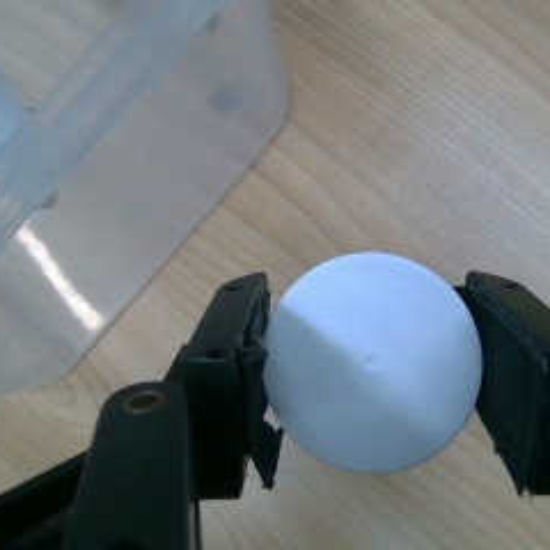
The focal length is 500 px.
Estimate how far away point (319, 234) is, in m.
0.198
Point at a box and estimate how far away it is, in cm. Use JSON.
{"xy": [56, 122], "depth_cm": 10.1}
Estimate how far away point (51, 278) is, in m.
0.146
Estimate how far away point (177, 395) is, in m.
0.067
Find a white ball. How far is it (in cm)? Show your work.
Location: (370, 338)
Edges: (372, 253), (372, 470)
Span in the image = 470 - 253 = 217 px
Physical span ≈ 3.5 cm
Distance = focal length × physical span / span in the image = 500 × 3.5 / 217 = 8.1 cm
